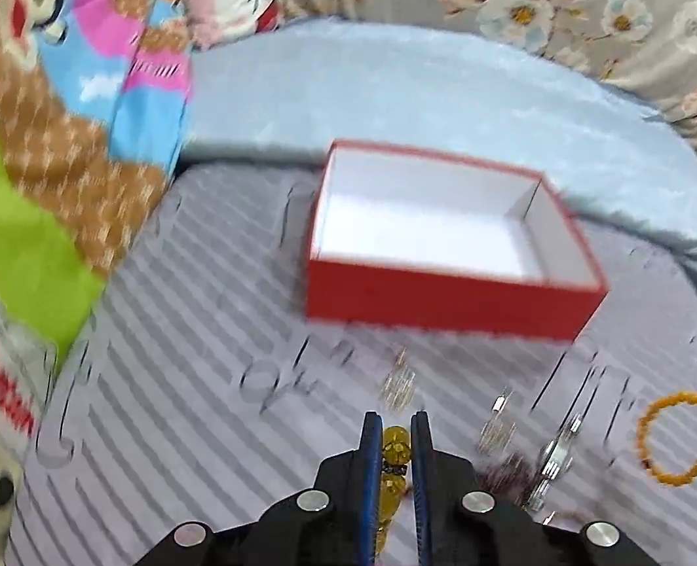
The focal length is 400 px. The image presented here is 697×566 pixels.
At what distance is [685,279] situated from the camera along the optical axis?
0.410 meters

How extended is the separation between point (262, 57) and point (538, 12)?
79.6 centimetres

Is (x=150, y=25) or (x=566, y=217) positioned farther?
(x=150, y=25)

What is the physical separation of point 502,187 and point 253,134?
29.0cm

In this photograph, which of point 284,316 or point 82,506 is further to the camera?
point 284,316

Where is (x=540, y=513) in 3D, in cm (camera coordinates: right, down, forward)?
(12.0, 14.7, 20.5)

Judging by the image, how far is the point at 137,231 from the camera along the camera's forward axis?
0.384 meters

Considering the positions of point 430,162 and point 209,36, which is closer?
point 430,162

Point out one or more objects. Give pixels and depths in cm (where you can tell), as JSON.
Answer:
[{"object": "yellow glass-bead bracelet", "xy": [393, 455]}, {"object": "metal clasp", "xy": [559, 455], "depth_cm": 23.1}, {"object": "open red box", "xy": [448, 305], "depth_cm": 28.2}]

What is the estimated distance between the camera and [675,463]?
22.2 centimetres

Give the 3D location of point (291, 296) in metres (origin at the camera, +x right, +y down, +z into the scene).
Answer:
(-0.046, 0.011, 0.319)

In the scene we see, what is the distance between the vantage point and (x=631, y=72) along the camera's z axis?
2.953 ft

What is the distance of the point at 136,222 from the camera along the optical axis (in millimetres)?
387

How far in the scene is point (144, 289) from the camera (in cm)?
30.8

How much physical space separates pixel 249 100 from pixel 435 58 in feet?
1.783

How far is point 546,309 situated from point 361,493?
255 millimetres

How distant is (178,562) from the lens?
0.049 meters

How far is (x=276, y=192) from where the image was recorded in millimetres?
423
